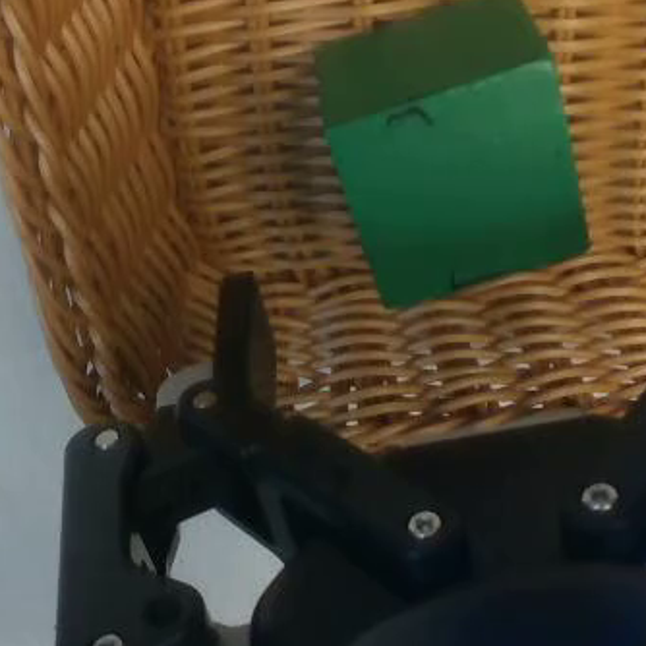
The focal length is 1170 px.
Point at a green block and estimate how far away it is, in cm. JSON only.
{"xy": [447, 136], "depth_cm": 25.3}
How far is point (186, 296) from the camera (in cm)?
31.9
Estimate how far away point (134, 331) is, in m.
0.297
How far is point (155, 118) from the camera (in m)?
0.298
